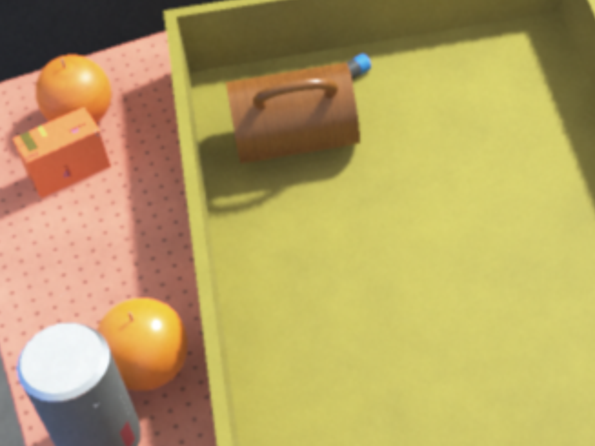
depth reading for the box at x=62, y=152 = 42.3 inches
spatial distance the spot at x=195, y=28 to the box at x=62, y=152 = 7.1 inches
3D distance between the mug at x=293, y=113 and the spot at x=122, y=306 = 9.4 inches
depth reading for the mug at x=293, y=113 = 41.3 inches
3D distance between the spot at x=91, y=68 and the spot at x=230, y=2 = 5.7 inches
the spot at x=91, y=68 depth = 44.1 inches
